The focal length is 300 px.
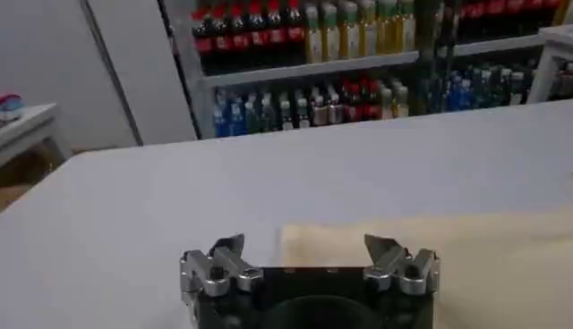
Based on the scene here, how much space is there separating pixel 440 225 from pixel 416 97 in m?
1.09

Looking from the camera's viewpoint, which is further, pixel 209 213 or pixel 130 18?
pixel 130 18

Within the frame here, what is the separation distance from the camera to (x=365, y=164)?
0.40 metres

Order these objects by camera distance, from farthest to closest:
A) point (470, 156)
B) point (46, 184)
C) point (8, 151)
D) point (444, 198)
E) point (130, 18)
point (130, 18) → point (8, 151) → point (46, 184) → point (470, 156) → point (444, 198)

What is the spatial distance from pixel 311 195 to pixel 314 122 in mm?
968

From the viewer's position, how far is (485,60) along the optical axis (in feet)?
4.42

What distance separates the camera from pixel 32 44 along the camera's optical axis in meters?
1.66

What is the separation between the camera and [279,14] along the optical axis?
110.3 cm

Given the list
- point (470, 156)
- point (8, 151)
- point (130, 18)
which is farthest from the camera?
point (130, 18)

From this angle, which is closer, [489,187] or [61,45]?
[489,187]

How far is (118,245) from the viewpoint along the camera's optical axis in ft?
1.03

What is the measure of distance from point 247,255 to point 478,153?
32.8 centimetres

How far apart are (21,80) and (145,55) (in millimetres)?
784

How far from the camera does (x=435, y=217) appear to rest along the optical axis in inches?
11.80

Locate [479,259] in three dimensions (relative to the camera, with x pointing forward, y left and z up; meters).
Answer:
(0.252, -0.165, -0.079)

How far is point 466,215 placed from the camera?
11.76 inches

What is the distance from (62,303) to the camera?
0.26 m

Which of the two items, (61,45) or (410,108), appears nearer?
(410,108)

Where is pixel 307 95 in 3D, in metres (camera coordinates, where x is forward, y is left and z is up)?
(1.334, -0.091, 0.330)

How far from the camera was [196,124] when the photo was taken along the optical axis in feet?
3.88

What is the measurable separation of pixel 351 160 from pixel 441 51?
930mm

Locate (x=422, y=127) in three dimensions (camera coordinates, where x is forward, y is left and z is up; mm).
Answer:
(468, -214, 65)

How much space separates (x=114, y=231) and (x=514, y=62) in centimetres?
164.8
